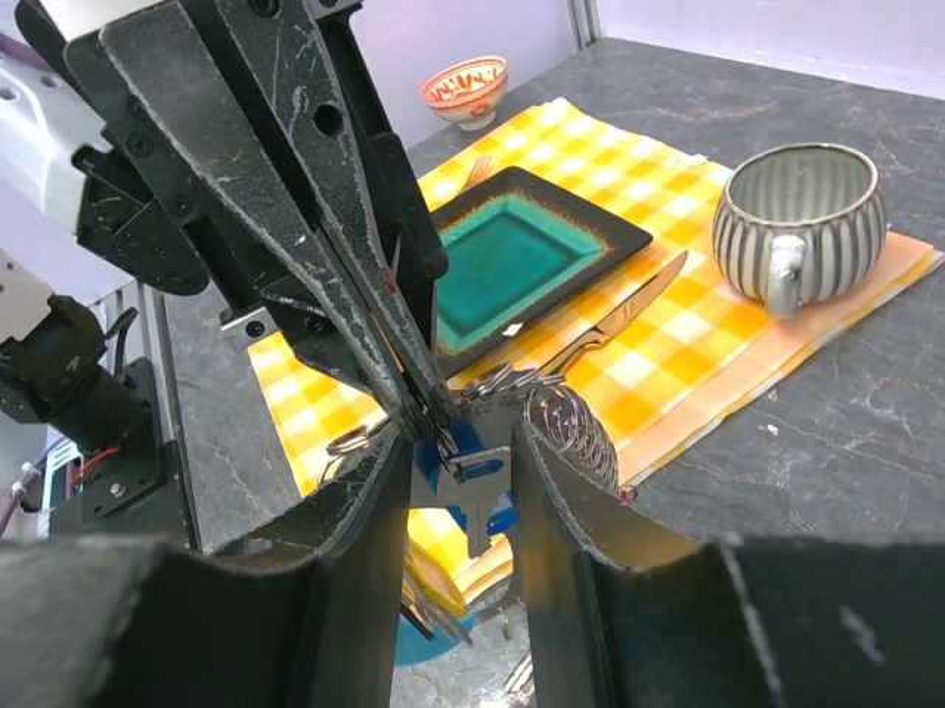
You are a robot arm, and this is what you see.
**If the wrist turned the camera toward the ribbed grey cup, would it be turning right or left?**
Right.

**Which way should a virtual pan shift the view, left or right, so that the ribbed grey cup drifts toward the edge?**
Left.

